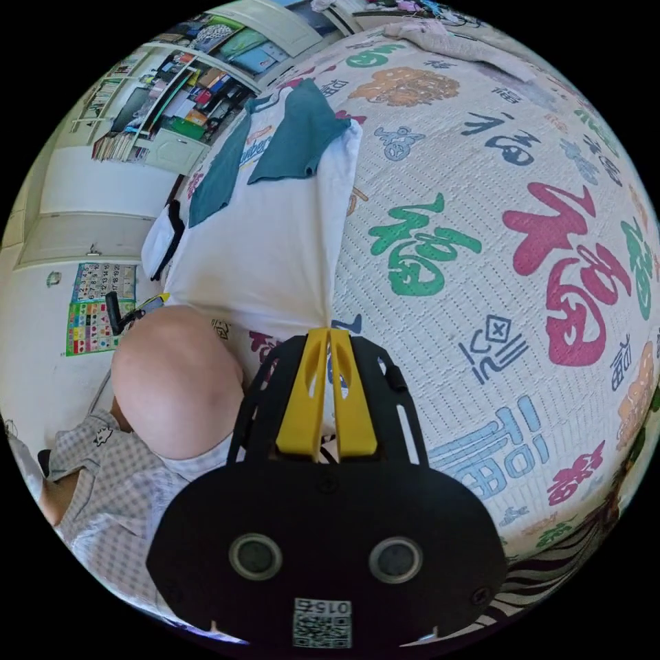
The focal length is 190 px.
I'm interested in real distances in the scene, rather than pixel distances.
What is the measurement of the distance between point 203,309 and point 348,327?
32.9 cm

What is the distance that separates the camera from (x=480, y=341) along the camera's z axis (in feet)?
0.491

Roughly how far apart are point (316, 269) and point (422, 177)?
165 mm

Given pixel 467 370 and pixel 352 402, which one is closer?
pixel 352 402

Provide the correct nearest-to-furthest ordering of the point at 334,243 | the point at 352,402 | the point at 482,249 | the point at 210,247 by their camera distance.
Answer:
1. the point at 352,402
2. the point at 482,249
3. the point at 334,243
4. the point at 210,247

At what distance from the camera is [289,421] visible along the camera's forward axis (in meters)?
0.066

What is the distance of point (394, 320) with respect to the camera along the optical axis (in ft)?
0.614

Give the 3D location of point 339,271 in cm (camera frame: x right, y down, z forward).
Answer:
(1.1, -7.1, 21.1)

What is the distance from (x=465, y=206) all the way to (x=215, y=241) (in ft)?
1.383

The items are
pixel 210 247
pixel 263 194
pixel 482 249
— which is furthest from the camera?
pixel 210 247

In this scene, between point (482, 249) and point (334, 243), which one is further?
point (334, 243)

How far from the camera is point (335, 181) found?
20.0cm

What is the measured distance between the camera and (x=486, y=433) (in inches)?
5.86

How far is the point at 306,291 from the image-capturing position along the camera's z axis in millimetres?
235

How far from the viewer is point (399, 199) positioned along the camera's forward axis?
0.171 metres

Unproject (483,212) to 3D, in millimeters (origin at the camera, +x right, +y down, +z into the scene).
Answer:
(151, -119, 130)

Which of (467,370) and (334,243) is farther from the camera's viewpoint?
(334,243)

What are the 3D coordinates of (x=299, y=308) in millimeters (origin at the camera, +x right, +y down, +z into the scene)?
(-39, -33, 243)

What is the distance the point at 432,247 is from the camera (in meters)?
0.161

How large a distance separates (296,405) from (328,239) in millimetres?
197

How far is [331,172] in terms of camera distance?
20.1cm

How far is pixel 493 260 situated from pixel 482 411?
5.85 inches

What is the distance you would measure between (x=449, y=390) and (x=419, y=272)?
0.121 metres
